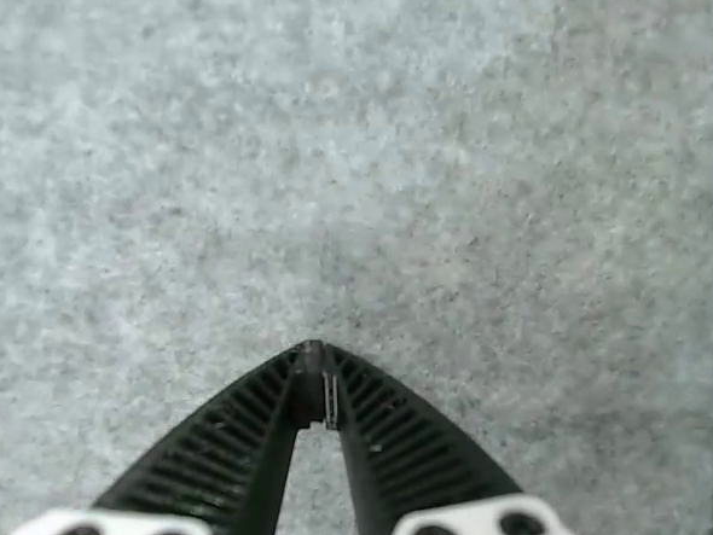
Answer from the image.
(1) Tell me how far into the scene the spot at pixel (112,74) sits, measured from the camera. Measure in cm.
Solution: About 12 centimetres.
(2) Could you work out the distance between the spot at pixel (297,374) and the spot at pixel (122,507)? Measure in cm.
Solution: About 4 centimetres.
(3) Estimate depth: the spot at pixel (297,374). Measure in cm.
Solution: About 11 centimetres.
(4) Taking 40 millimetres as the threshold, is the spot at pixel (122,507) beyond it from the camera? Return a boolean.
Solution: True
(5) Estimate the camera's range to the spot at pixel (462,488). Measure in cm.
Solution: About 8 centimetres.
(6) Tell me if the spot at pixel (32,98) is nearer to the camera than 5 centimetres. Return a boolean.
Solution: False
